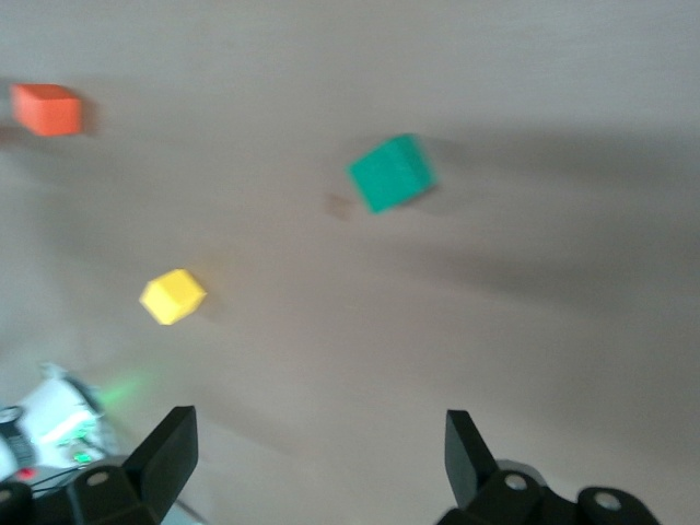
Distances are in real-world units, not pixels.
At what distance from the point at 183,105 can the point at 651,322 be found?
0.517 meters

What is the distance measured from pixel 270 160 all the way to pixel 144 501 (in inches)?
15.24

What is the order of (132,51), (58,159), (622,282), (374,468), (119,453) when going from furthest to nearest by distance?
(119,453) > (58,159) > (374,468) > (132,51) > (622,282)

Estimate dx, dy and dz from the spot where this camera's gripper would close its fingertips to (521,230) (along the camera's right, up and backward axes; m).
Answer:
(0.155, 0.089, -0.199)

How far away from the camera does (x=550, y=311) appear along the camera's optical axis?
0.376 meters

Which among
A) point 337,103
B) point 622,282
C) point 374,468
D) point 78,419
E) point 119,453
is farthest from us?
point 119,453

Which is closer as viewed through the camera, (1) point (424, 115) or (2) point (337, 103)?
(1) point (424, 115)

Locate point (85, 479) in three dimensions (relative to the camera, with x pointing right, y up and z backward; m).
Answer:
(-0.067, -0.054, -0.104)

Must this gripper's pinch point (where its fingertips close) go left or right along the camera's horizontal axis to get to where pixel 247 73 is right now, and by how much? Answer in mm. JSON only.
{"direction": "left", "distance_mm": 97}

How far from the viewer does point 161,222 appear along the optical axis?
582 millimetres

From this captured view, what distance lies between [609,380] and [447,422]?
0.308 metres

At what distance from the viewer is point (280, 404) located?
608 mm

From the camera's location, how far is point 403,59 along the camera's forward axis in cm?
35.5

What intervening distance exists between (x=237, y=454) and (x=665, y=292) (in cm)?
65.8

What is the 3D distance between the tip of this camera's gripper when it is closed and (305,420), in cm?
46.4

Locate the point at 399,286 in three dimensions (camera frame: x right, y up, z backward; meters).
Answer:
(0.049, -0.023, -0.441)

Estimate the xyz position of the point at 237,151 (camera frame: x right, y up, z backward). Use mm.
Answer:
(-129, 127, -474)

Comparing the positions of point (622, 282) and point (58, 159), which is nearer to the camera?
point (622, 282)

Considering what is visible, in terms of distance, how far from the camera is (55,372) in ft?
3.138

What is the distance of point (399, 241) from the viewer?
1.380 feet

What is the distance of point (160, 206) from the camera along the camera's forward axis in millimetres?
572

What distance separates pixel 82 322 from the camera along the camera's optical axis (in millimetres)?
801

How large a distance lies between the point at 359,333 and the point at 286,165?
20.4 centimetres

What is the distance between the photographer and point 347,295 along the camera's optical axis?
0.477 metres

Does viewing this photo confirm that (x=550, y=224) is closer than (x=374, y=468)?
Yes

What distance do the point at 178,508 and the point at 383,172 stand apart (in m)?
0.919

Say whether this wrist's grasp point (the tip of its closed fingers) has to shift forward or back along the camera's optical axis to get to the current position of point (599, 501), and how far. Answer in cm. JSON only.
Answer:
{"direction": "back", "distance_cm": 6.8}
